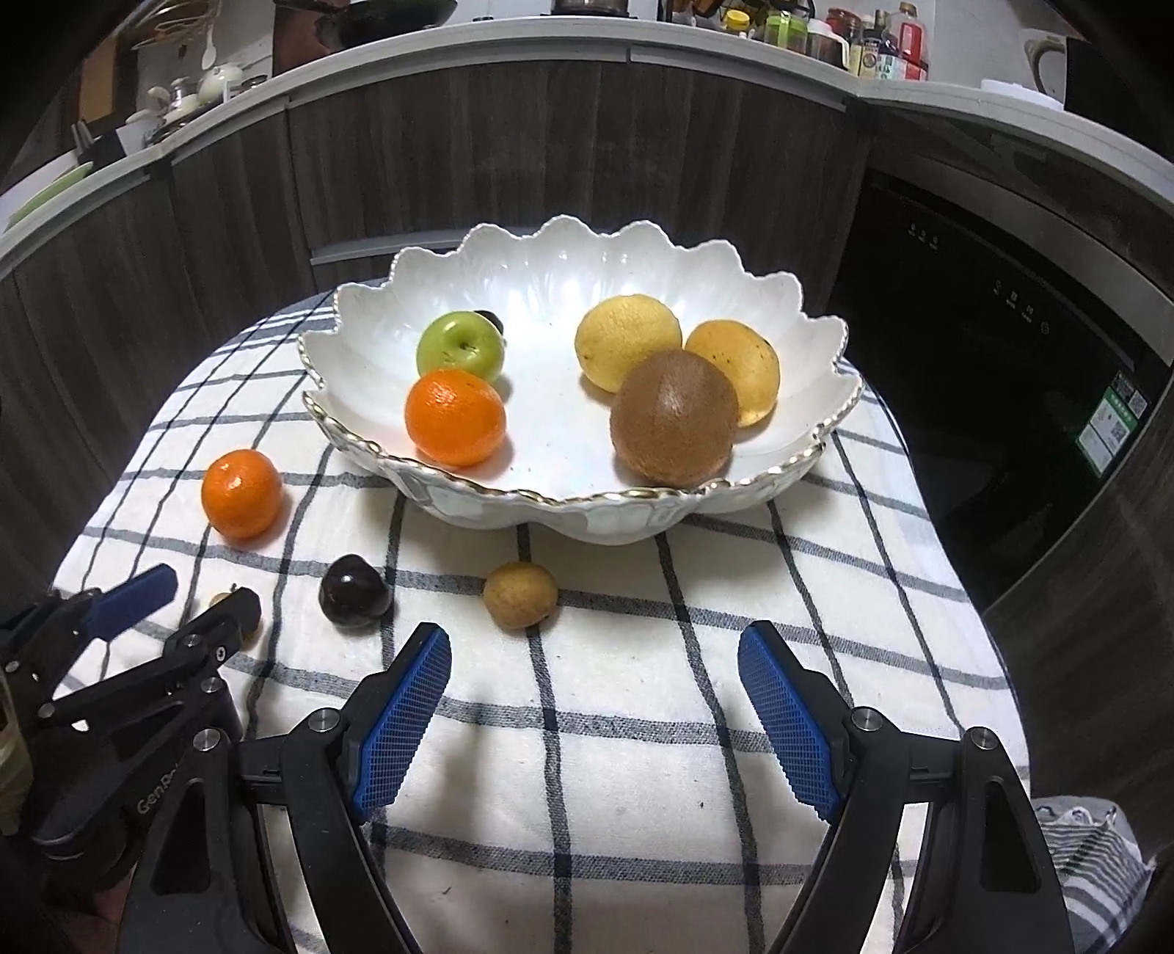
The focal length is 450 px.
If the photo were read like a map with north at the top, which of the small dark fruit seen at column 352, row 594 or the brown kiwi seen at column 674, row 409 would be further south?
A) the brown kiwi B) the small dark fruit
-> B
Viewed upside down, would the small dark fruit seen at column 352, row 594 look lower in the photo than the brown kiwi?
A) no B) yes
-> A
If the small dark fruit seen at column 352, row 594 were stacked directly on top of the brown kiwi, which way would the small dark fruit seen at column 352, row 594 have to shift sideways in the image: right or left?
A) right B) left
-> A
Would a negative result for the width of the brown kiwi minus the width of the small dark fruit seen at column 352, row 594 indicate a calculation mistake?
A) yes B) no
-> A
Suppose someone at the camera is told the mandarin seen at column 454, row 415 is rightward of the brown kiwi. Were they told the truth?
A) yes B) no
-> B
